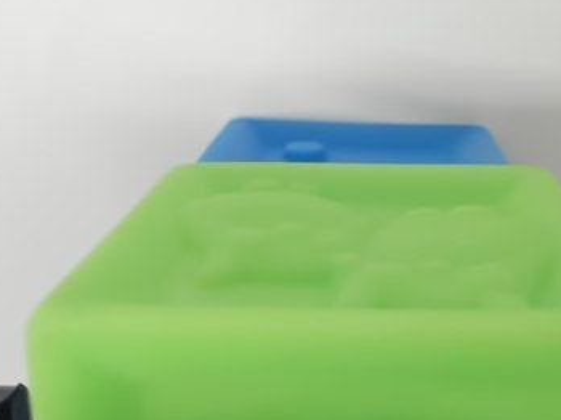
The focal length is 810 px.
Query: I need to know: is pixel <141, 268> nearer the camera than pixel <138, 137> is?
Result: Yes.
Query: Estimate the distance from the camera to pixel <178, 193>.
Result: Approximately 9.9 cm.
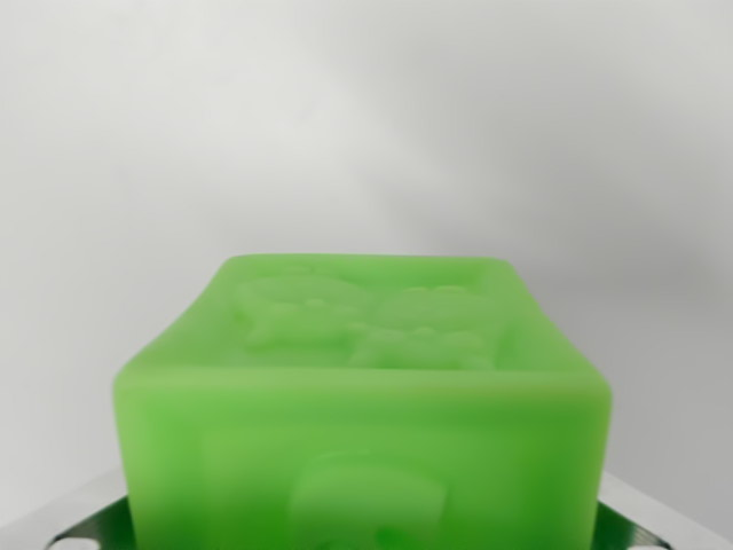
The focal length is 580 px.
Query: I need to know: is pixel <163, 40> nearer the camera than pixel <651, 456> is?
Result: Yes.
Query: Estimate the distance from the camera to pixel <225, 124>.
Result: Approximately 22.4 cm.
